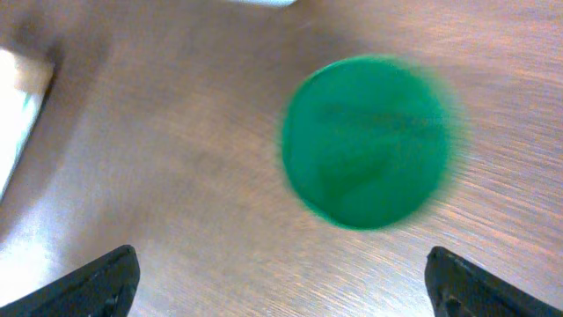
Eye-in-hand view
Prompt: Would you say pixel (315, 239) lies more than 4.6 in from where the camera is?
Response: yes

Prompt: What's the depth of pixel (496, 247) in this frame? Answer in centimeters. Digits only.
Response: 16.2

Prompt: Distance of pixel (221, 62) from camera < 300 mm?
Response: yes

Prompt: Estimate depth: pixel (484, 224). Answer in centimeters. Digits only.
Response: 16.4

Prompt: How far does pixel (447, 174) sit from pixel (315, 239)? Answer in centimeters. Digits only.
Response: 8.9

